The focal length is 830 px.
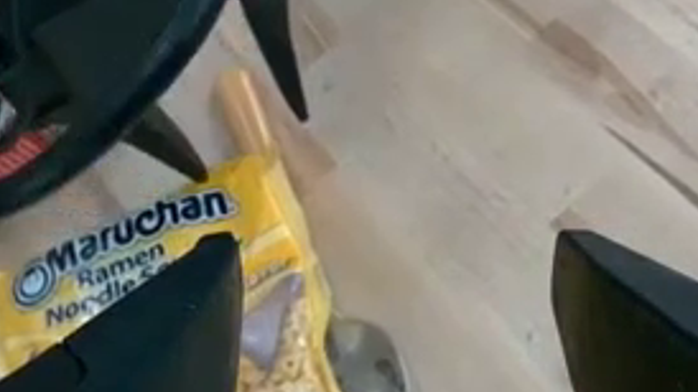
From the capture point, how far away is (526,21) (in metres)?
0.354

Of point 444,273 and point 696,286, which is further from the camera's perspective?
point 444,273

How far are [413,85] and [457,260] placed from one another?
0.266ft

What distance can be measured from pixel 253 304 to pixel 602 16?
18.5 centimetres

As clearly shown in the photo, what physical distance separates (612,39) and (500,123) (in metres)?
0.058

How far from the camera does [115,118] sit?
0.180 m

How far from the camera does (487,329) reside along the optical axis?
0.314 metres

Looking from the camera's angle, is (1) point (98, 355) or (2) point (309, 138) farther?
(2) point (309, 138)

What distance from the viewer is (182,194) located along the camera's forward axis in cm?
33.7

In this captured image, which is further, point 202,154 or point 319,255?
point 202,154

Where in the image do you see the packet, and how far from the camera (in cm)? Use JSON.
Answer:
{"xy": [268, 271], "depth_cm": 31.7}

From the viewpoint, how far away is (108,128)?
181 millimetres

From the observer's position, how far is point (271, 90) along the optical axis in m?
0.380

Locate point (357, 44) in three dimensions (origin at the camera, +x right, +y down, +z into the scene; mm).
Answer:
(4, -69, 375)

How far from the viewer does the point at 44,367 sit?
0.072 m

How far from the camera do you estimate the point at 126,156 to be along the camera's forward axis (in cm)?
39.1

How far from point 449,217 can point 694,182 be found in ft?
0.302

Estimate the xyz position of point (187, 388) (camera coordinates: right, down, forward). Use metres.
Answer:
(-0.016, 0.018, 0.081)
